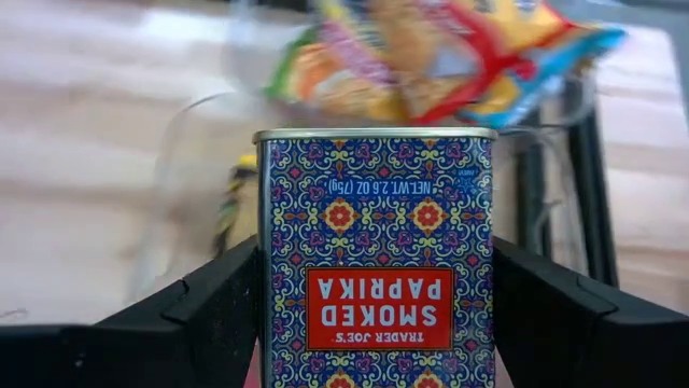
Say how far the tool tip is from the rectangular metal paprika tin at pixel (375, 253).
2.0 centimetres
